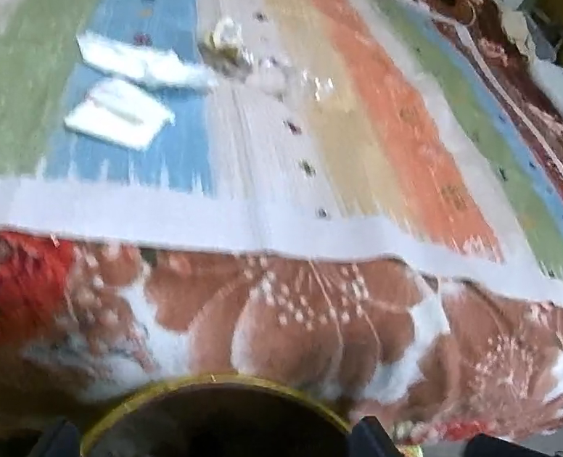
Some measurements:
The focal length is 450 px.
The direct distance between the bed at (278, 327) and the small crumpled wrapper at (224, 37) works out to 30cm.
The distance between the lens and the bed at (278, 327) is 28cm.
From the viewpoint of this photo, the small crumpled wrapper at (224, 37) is 43cm away.
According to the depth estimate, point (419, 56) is 75cm from the camera.
